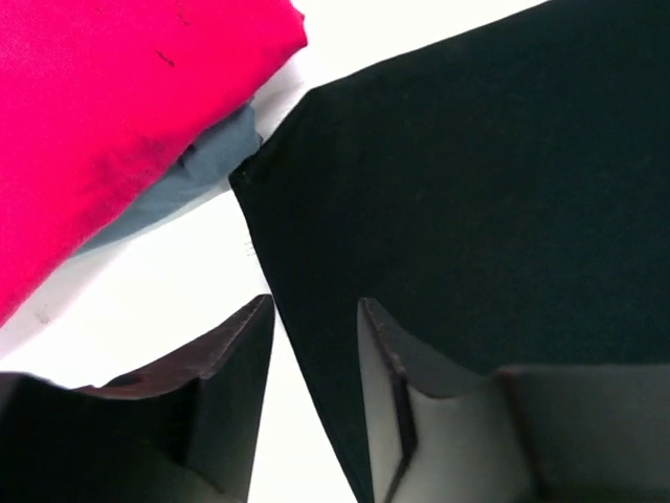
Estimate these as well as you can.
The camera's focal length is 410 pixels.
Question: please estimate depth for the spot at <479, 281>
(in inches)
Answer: 8.6 in

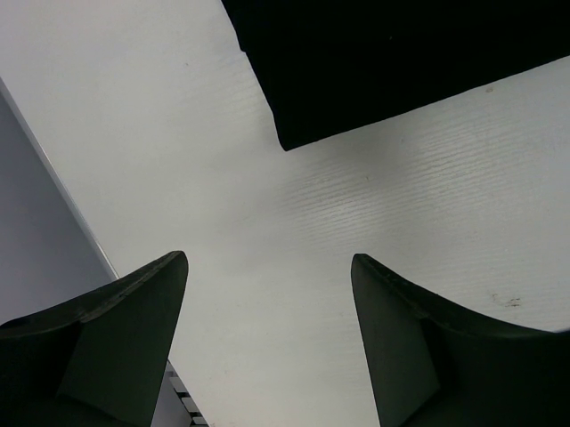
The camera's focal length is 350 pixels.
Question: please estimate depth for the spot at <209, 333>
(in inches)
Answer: 11.7 in

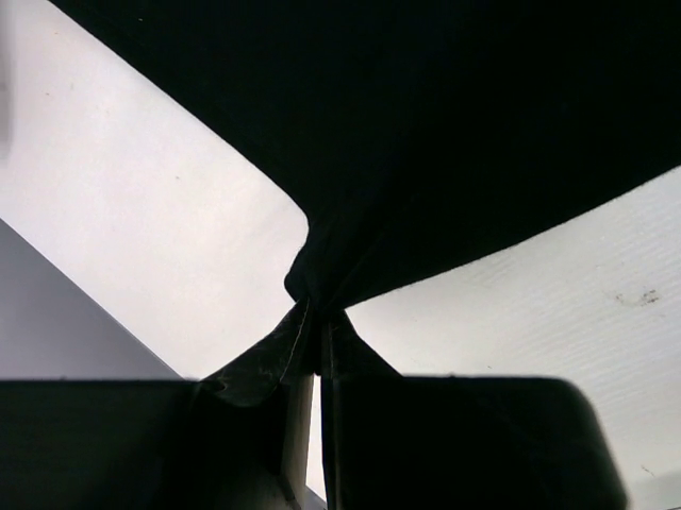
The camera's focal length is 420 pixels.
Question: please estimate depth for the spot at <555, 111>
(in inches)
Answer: 6.4 in

